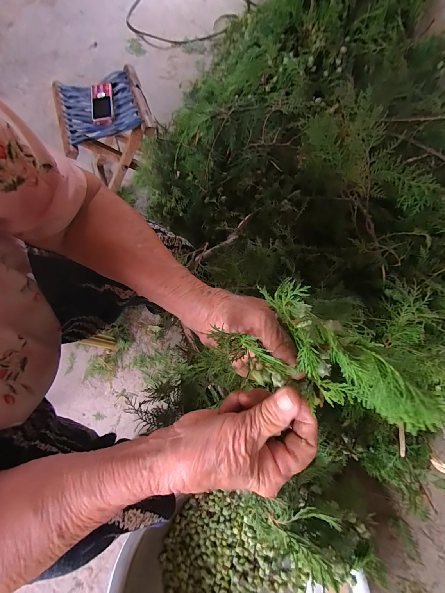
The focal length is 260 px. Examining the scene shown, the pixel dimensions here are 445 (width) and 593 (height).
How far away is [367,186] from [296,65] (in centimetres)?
39.8

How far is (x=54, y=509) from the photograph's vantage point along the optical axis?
0.187 metres

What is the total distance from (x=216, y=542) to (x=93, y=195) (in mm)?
729

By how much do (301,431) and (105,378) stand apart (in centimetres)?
63.7

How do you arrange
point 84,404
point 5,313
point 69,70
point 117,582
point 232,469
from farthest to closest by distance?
point 69,70 > point 84,404 > point 117,582 > point 5,313 > point 232,469

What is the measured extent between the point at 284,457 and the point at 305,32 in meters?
0.935

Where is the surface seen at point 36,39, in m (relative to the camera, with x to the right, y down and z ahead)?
(-0.771, -1.059, 1.103)

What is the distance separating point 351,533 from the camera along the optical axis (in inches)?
13.87

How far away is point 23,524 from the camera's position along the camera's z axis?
182 millimetres

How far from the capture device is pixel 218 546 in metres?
0.568

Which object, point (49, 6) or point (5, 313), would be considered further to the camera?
point (49, 6)

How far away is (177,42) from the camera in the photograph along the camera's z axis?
108.4 centimetres

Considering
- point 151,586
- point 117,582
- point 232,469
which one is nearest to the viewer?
point 232,469

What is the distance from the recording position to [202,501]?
59.9 cm

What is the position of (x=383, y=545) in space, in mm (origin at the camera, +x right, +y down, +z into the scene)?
(357, 555, 578)

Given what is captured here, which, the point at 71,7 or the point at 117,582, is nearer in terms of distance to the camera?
the point at 117,582

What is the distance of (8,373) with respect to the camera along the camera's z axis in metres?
0.297

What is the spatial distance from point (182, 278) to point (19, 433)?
0.921ft

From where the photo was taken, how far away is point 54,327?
36.1 cm

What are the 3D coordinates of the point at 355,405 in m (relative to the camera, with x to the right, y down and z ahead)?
(0.237, 0.196, 0.470)

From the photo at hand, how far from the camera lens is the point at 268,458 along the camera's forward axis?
19.4 centimetres

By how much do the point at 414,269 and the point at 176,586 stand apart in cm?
82.2

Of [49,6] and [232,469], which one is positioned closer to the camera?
[232,469]
